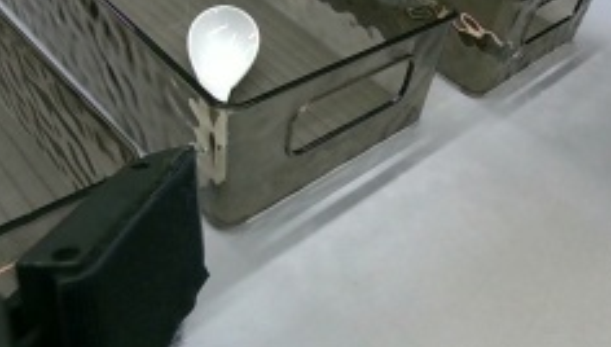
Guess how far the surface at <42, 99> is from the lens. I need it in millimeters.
approx. 244 millimeters

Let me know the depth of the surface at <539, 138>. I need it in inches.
approx. 13.5 inches

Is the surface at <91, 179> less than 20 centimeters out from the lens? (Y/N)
N

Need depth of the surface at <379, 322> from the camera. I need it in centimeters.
approx. 24.4 centimeters

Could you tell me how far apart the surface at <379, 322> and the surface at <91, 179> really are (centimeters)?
approx. 13.4 centimeters

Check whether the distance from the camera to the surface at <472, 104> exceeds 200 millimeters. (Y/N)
Y

